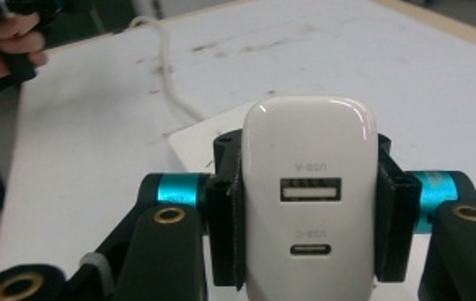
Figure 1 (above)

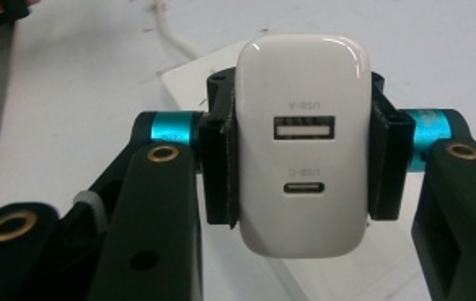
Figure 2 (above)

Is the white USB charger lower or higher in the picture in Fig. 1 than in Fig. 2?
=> lower
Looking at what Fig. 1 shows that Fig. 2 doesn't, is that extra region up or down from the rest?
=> up
